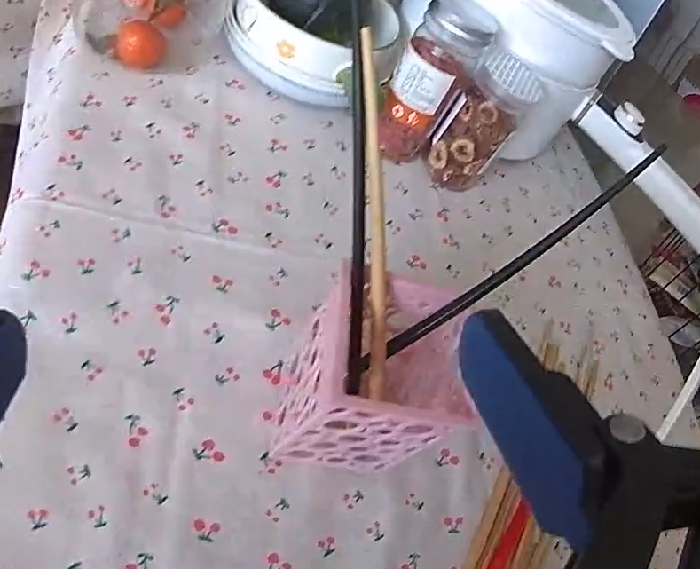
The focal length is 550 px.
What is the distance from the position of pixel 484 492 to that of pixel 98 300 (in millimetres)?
273

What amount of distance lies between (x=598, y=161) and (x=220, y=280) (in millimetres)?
578

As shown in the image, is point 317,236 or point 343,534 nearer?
point 343,534

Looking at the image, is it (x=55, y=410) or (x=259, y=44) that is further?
(x=259, y=44)

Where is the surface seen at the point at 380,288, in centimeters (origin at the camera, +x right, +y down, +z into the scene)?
(1.4, 0.2, 26.2)

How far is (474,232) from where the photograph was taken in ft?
1.54

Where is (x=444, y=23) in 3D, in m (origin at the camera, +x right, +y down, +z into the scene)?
(0.077, -0.188, 0.370)

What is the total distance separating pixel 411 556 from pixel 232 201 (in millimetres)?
265

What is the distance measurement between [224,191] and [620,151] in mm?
387

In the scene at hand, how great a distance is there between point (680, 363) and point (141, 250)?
0.67m

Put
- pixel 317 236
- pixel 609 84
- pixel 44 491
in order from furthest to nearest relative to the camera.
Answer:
pixel 609 84, pixel 317 236, pixel 44 491

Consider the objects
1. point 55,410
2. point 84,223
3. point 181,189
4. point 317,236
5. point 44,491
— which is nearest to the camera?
point 44,491

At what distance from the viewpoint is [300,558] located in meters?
0.27

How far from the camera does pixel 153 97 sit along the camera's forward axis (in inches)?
15.36

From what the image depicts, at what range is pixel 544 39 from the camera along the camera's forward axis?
0.41 metres

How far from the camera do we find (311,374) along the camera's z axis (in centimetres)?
27.2

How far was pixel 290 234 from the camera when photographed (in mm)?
382

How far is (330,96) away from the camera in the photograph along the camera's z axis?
1.446ft

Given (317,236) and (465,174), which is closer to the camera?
(317,236)

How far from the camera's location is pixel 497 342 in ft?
0.35

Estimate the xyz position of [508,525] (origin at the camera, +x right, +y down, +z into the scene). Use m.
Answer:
(0.110, 0.162, 0.327)

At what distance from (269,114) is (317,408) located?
0.926ft

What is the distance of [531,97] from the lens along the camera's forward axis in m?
0.41
